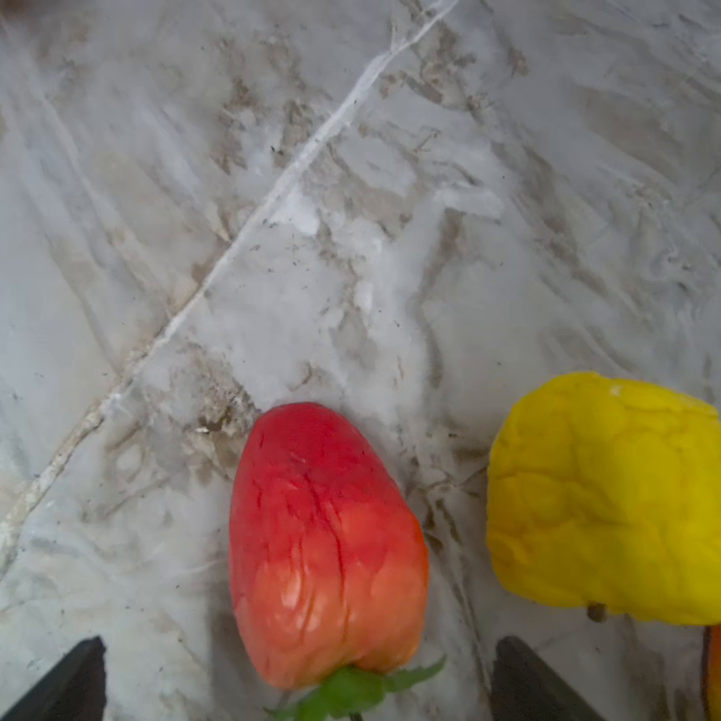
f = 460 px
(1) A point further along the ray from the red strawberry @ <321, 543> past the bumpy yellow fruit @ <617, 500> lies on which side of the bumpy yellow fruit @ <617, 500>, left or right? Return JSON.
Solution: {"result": "right"}
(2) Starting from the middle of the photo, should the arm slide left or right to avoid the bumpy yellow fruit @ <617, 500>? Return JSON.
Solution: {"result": "left"}
